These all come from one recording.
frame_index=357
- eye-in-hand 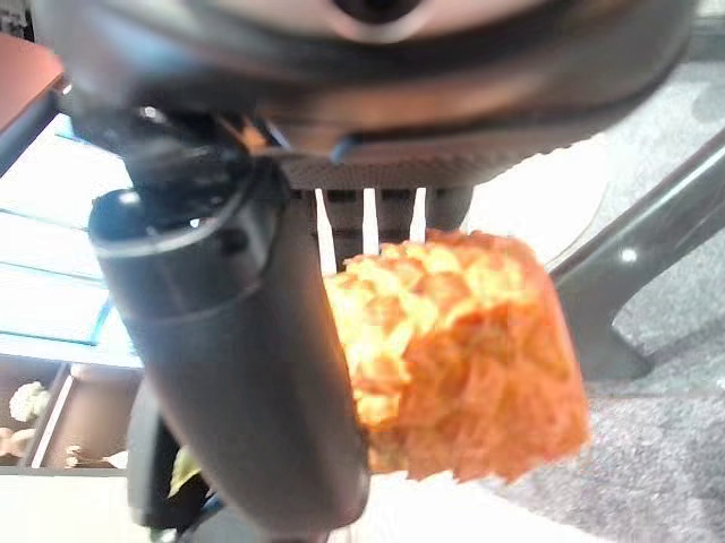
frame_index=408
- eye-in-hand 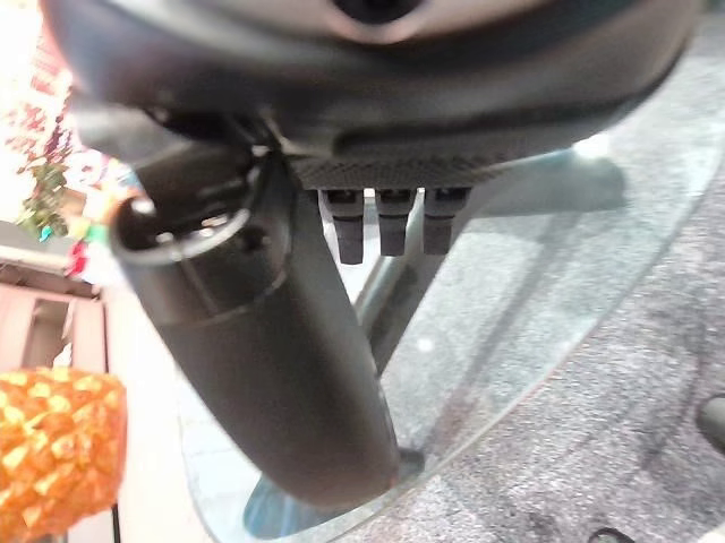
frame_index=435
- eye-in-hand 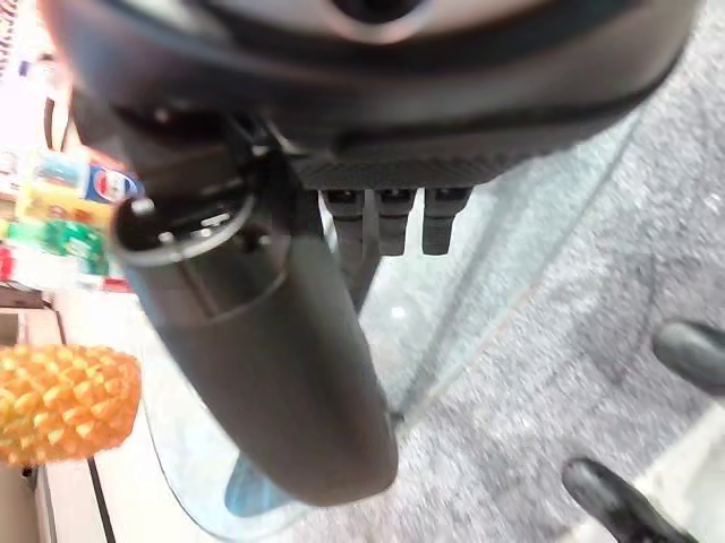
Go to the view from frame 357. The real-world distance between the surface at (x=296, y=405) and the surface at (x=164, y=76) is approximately 2 inches.
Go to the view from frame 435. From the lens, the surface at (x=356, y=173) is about 3 inches away.
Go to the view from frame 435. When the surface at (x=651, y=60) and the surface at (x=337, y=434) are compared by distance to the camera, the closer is the surface at (x=651, y=60).
